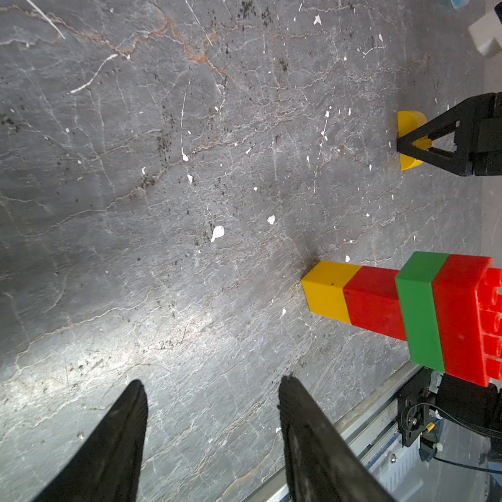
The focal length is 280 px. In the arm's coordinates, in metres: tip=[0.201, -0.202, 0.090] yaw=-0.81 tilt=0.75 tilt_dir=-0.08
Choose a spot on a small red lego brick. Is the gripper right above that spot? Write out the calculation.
Small red lego brick: pixel (370, 291)
Going straight down, the gripper lands at: (135, 335)
Offset right in the image: about 0.145 m
Offset up in the image: about 0.017 m
Image right, in the arm's axes = (cos(yaw), sin(yaw)) = (cos(-0.81), sin(-0.81)) = (0.689, -0.724)
Image up, in the arm's axes = (-sin(yaw), cos(yaw)) = (0.724, 0.689)
Move = offset right * image right + offset up * image up = 0.145 * (0.689, -0.724) + 0.017 * (0.724, 0.689) = (0.112, -0.093) m
Goal = tip + move = (0.201, -0.202) + (0.112, -0.093) = (0.313, -0.295) m
Distance to move = sqrt(0.112^2 + (-0.093)^2) = 0.146 m
Lined up (within 0.02 m)? 0.146 >= 0.02, so no
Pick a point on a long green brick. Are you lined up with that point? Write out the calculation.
Long green brick: pixel (417, 274)
Going straight down, the gripper lands at: (135, 335)
Offset right in the image: about 0.140 m
Offset up in the image: about 0.031 m
Image right, in the arm's axes = (cos(yaw), sin(yaw)) = (cos(-0.81), sin(-0.81)) = (0.689, -0.724)
Image up, in the arm's axes = (-sin(yaw), cos(yaw)) = (0.724, 0.689)
Move = offset right * image right + offset up * image up = 0.140 * (0.689, -0.724) + 0.031 * (0.724, 0.689) = (0.119, -0.080) m
Goal = tip + move = (0.201, -0.202) + (0.119, -0.080) = (0.320, -0.282) m
Distance to move = sqrt(0.119^2 + (-0.080)^2) = 0.143 m
Lined up (within 0.02 m)? 0.143 >= 0.02, so no
